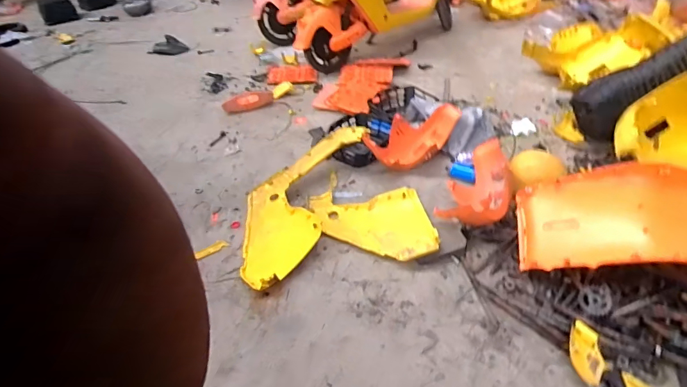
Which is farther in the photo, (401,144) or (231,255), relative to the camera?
(401,144)

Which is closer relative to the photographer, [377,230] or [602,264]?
[602,264]

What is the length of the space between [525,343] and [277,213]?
36.21 inches

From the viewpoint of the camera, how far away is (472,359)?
46.34 inches

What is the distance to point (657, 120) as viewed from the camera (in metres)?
1.686

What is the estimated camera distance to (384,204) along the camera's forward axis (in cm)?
161.0

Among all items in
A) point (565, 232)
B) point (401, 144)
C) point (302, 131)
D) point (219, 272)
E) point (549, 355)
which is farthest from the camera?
point (302, 131)

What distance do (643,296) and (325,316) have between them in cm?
90.5

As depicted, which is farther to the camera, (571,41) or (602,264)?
(571,41)

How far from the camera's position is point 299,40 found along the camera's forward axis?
2720 millimetres

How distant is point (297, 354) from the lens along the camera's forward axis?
121.0 centimetres

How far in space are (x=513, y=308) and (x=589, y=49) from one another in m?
1.641

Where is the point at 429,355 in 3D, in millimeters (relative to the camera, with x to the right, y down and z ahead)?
(242, 453, 1196)

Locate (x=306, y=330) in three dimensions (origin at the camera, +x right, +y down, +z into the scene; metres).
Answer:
(-0.110, 0.408, 1.272)

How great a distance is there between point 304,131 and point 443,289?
121.9 centimetres

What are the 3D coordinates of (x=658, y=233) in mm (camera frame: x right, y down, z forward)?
(889, 113, 1205)

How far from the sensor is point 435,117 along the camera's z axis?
6.319ft

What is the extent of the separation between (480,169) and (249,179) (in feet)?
3.289

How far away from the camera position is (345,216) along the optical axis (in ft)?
5.291

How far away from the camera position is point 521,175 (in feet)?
5.295

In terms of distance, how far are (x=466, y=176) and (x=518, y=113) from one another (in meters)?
0.705

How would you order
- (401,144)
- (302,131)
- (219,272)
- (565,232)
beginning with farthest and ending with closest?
(302,131), (401,144), (219,272), (565,232)

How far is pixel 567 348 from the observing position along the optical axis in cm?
112.7
